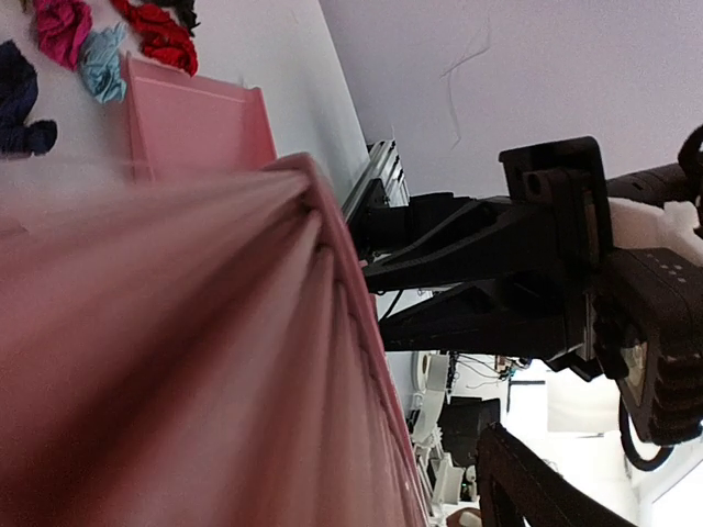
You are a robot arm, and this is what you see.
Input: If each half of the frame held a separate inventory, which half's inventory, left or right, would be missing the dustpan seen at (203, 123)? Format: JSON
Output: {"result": "right"}
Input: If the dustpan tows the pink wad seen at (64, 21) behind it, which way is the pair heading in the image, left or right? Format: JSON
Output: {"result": "right"}
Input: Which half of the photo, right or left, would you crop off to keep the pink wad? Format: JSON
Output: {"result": "right"}
